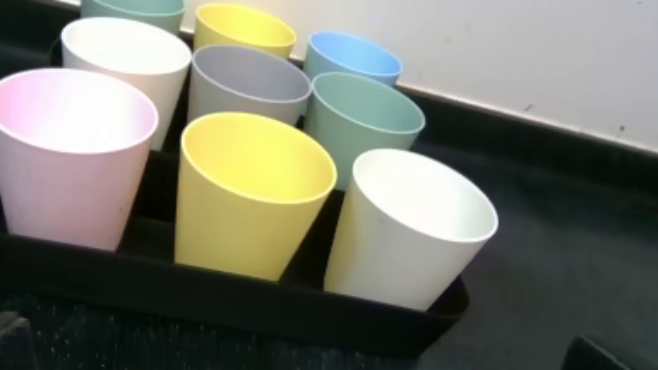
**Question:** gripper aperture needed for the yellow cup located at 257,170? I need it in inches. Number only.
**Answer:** 2.8

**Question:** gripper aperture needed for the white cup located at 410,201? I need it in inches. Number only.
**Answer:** 2.8

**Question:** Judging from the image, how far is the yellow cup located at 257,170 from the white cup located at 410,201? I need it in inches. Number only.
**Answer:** 3.8

